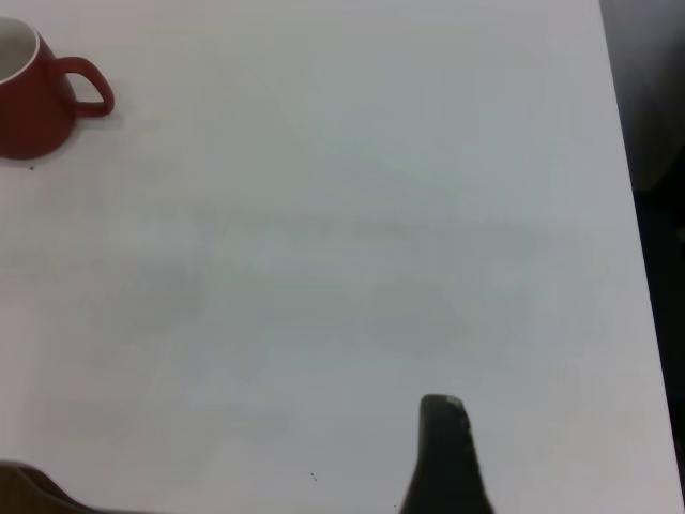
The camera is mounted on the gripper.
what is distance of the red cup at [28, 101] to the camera Roughly 0.512 meters
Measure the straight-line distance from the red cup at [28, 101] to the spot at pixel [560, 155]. Roughly 0.444 meters
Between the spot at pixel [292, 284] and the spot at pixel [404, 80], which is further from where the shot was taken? The spot at pixel [404, 80]
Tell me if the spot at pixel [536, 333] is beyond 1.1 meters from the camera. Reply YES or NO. NO
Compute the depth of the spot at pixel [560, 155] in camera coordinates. Roughly 0.580 meters
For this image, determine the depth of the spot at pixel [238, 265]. Roughly 0.524 meters
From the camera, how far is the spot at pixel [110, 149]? Roughly 0.575 meters
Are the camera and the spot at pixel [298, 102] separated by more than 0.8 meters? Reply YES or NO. NO
